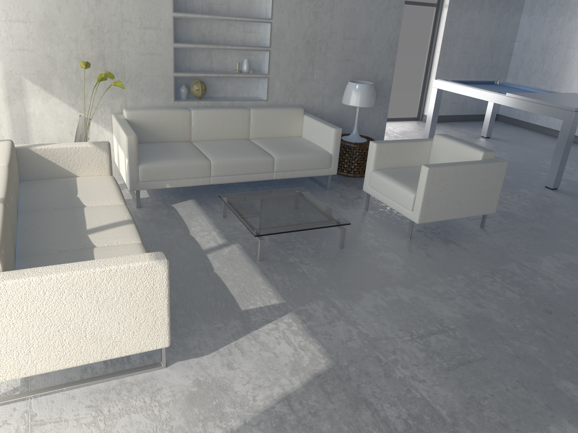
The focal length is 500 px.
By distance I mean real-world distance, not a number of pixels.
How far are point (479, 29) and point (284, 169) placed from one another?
520 cm

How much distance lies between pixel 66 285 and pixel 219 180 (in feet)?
7.81

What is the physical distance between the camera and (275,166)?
4.36m

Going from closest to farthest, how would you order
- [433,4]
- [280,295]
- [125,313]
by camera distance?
1. [125,313]
2. [280,295]
3. [433,4]

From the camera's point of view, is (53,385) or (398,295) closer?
(53,385)

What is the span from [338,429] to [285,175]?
2.71 metres

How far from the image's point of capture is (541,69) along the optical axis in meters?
7.85

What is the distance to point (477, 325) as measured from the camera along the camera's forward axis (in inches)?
111

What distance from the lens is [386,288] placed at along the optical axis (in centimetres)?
312

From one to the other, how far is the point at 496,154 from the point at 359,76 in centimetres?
236

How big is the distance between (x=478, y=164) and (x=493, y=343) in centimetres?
155

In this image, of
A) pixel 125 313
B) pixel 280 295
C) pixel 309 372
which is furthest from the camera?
pixel 280 295

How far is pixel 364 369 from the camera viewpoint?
2.40 meters

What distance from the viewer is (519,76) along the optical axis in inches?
324

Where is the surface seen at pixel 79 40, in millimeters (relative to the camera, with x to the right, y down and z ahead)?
(-1709, -1437, 4090)

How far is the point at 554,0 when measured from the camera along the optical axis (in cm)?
755

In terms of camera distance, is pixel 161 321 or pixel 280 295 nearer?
pixel 161 321

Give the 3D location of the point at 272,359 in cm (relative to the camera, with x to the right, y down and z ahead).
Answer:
(-8, 69, 241)

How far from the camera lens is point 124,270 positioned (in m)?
1.97

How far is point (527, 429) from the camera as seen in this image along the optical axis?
2.12 metres

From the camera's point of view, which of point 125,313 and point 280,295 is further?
point 280,295

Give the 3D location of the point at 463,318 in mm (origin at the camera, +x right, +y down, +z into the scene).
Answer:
(1002, 584, 2871)

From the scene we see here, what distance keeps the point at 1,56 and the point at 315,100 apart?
9.32ft
